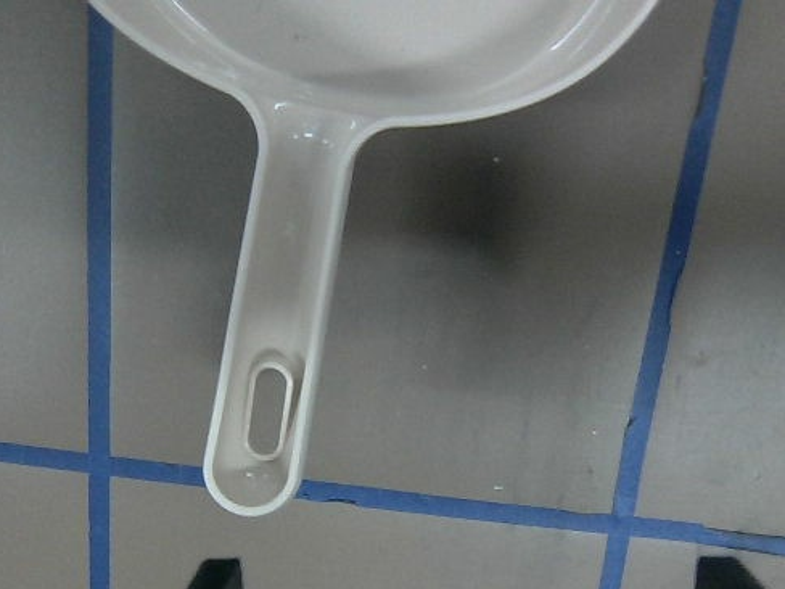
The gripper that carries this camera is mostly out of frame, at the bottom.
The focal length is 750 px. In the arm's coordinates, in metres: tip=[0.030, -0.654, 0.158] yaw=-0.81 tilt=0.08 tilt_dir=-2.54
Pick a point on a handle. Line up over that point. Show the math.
Handle: pixel (308, 145)
Where the gripper would land: (456, 362)
Offset right in the picture: about -0.049 m
Offset up in the picture: about 0.088 m
Picture right, in the arm's axes = (cos(yaw), sin(yaw)) = (cos(-0.81), sin(-0.81)) = (0.689, -0.724)
Picture up, in the arm's axes = (-sin(yaw), cos(yaw)) = (0.724, 0.689)
Move = offset right * picture right + offset up * picture up = -0.049 * (0.689, -0.724) + 0.088 * (0.724, 0.689) = (0.030, 0.096) m
Target = tip + move = (0.030, -0.654) + (0.030, 0.096) = (0.060, -0.558) m
Distance to move = sqrt(0.030^2 + 0.096^2) = 0.101 m
Lined up before moving (within 0.02 m)? 0.101 >= 0.02, so no
